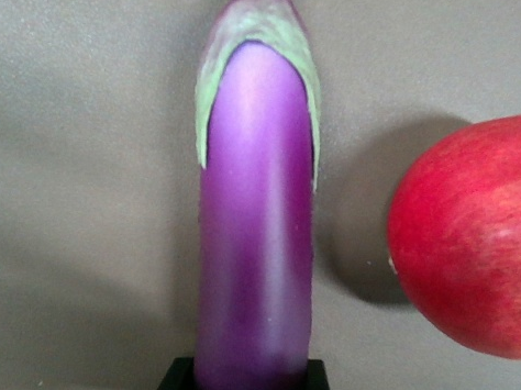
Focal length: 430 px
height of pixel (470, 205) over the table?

50 mm

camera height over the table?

154 mm

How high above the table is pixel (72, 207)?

0 mm

